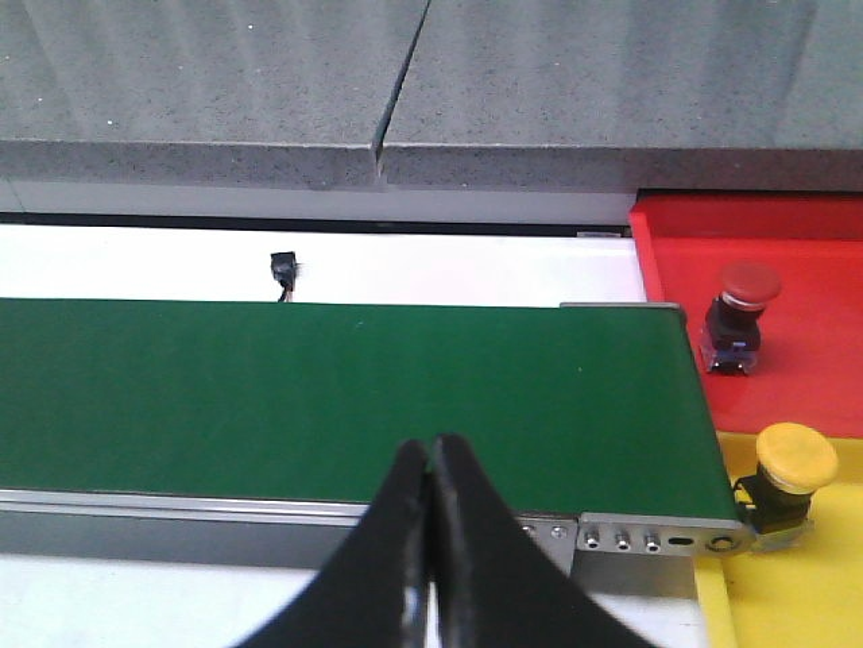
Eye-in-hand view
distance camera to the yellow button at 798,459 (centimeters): 33.0
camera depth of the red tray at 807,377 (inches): 18.3
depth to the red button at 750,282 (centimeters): 42.7
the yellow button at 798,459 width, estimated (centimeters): 3.6
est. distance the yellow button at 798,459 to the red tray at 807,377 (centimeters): 15.8
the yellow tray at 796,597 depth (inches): 14.0
